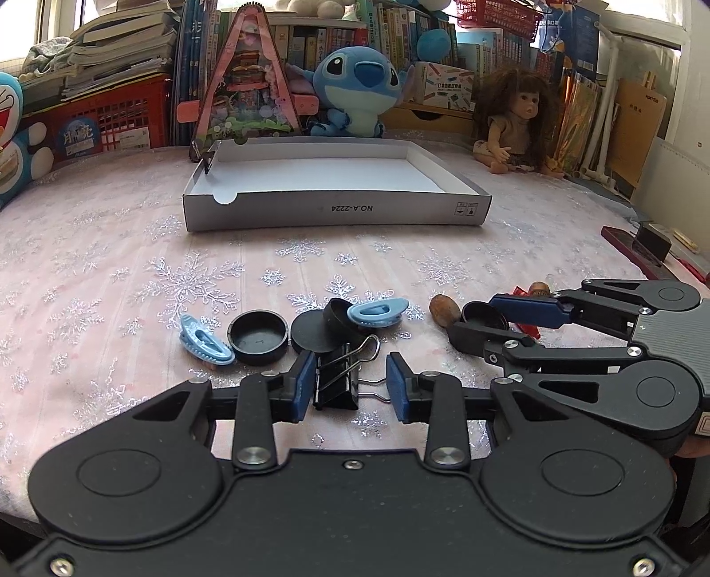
1. Quick one: depth of the red crate at column 514, row 17, in millimetres?
535 millimeters
2. How wide should I open the fingers to get around the blue hair clip at column 383, row 313, in millimetres?
17 millimeters
3. What is the direct line distance between the blue hair clip at column 383, row 313 and the shallow white cardboard box at column 299, row 181, in millimetres?
248 millimeters
